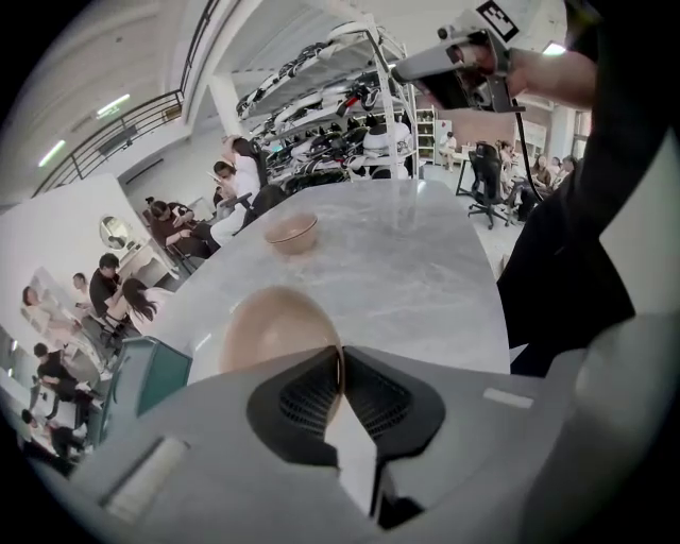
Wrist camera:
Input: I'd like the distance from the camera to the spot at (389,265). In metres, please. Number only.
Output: 0.253
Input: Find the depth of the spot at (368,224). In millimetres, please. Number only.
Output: 360
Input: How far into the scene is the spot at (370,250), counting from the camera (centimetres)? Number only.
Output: 29.0
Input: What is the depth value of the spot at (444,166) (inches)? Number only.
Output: 144.5
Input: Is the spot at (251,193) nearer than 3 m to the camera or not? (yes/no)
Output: yes
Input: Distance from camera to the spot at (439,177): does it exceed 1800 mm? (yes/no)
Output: yes
